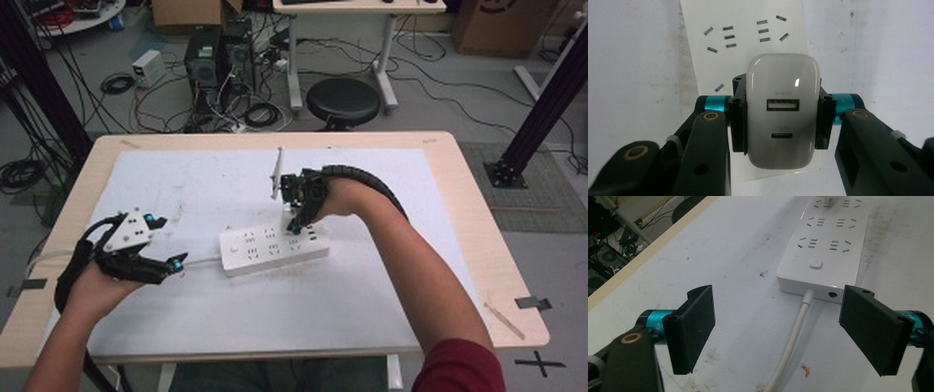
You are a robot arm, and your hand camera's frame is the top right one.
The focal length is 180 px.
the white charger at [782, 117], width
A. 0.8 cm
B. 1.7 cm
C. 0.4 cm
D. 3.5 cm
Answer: D
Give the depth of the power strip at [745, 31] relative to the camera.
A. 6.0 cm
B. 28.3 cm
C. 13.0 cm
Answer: C
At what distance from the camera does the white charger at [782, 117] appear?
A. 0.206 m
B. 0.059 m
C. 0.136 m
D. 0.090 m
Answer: D
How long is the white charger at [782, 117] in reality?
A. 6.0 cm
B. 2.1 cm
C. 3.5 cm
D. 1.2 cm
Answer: A
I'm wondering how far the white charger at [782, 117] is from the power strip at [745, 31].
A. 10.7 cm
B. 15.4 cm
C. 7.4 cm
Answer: C
